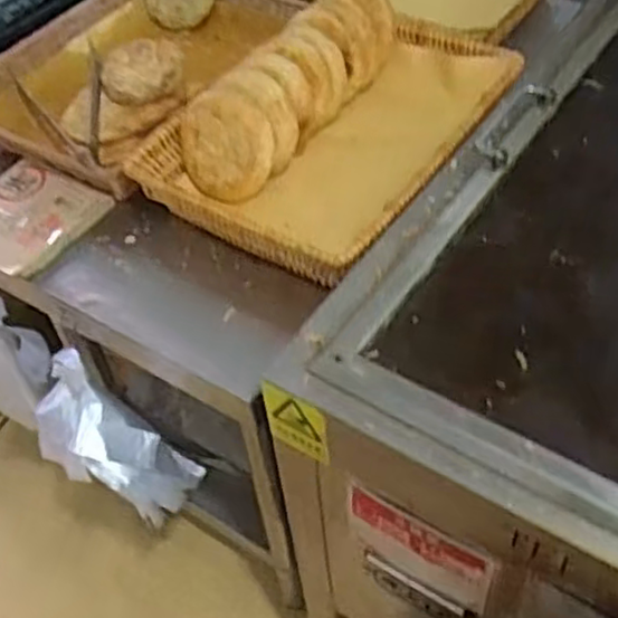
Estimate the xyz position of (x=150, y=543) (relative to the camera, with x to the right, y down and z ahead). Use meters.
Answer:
(-0.286, 0.423, 1.428)

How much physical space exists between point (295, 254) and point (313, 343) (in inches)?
4.73

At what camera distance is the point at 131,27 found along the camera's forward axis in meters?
1.10

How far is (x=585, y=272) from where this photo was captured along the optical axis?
689mm

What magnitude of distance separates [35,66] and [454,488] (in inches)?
30.71

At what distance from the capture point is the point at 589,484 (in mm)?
550

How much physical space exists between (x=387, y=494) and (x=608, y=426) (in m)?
0.18

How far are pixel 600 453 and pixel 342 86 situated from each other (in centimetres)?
50.9

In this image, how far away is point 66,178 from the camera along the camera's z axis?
90.7 cm

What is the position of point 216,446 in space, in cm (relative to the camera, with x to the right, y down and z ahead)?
(-14.1, 20.9, 120.2)

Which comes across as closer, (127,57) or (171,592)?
(127,57)

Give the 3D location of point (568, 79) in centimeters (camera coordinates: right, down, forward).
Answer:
(28.4, -25.1, 86.4)

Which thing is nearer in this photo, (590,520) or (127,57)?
(590,520)

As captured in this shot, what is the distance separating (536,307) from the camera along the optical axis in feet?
2.17

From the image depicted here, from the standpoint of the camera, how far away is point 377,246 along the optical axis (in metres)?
0.72

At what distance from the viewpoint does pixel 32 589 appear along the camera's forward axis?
1.43 meters

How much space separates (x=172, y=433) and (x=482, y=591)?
0.64 metres

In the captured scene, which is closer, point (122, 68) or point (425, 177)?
point (425, 177)

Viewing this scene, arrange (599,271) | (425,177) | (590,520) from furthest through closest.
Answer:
(425,177)
(599,271)
(590,520)

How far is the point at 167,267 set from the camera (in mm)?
833

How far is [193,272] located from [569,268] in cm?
37.5

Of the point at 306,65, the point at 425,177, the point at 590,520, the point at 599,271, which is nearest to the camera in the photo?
the point at 590,520

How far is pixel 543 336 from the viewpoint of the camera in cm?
64.5
